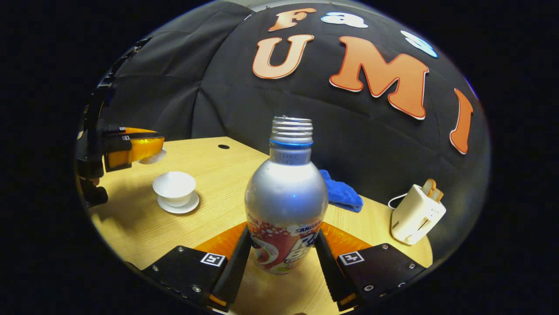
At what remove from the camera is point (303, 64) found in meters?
0.423

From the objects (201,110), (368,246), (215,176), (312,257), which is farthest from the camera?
(201,110)

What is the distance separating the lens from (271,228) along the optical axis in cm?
7.6

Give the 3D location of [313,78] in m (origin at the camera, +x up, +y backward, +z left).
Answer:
(0.342, -0.426, -0.119)

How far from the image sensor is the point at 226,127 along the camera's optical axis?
0.719 m

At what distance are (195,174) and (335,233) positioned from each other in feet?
1.245

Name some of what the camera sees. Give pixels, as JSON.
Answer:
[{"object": "lid", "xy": [154, 157]}, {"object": "white toaster", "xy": [417, 214]}, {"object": "silver water bottle", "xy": [286, 197]}, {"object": "open white teacup", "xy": [174, 186]}]

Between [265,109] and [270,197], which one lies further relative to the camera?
[265,109]

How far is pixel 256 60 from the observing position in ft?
1.679

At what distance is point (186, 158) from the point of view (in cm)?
41.1

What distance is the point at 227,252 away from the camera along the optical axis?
7.6cm

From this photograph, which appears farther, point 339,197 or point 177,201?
point 339,197

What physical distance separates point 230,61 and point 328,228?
2.922ft

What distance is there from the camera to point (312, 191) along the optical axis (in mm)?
78

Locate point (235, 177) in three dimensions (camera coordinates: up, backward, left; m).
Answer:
(-0.053, -0.392, 0.133)

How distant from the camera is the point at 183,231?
16.9 cm

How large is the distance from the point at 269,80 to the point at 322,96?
25.3 centimetres

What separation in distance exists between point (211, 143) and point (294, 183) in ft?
2.090
